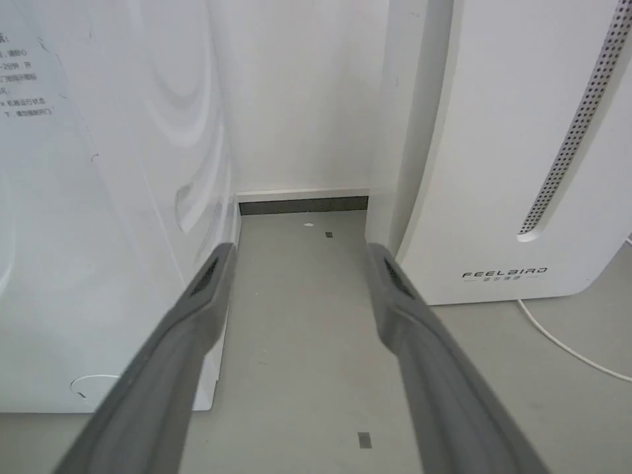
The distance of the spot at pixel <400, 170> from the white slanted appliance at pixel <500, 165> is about 12 centimeters.
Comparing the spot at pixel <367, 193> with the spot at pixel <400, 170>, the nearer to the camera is the spot at pixel <400, 170>.
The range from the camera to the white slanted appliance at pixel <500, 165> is 42 centimeters.
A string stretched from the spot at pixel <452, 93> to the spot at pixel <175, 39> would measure 33 centimeters.
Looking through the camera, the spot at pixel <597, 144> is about 41 centimeters away.
